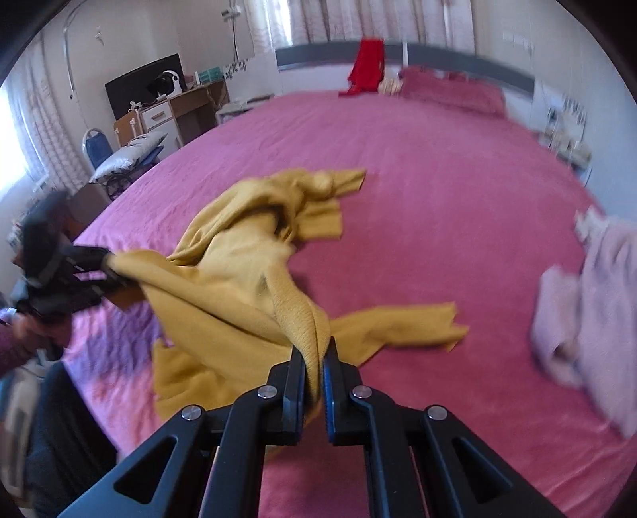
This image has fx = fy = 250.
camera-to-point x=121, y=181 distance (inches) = 37
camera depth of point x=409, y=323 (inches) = 7
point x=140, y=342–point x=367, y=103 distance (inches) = 47
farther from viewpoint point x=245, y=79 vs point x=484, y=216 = point x=245, y=79
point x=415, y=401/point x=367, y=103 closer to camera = point x=415, y=401
